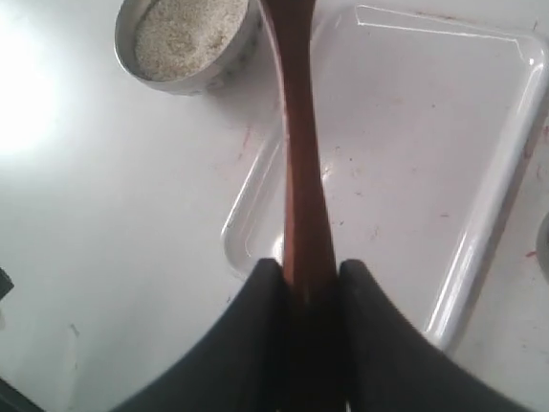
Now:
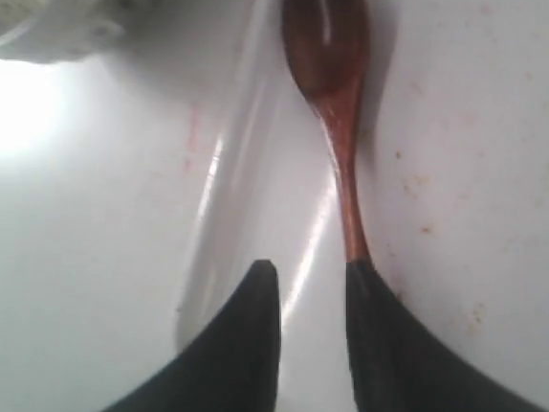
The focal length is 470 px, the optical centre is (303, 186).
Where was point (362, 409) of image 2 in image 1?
on the gripper
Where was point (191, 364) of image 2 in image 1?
on the gripper
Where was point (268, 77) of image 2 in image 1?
hidden
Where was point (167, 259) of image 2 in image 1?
[227, 204]
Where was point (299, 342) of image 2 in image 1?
hidden
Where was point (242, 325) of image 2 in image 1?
on the gripper
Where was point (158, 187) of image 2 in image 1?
[225, 167]
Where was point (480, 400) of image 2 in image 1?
on the gripper
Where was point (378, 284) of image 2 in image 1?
on the gripper
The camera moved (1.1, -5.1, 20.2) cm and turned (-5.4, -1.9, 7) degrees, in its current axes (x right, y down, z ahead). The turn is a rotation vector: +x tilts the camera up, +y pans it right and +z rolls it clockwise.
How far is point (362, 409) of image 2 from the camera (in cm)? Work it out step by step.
Same point in image 1: it moves with the camera, so can't triangulate
Estimated depth ≈ 9.9 cm
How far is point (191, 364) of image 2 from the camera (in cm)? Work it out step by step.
Same point in image 1: it moves with the camera, so can't triangulate
Estimated depth ≈ 7.4 cm
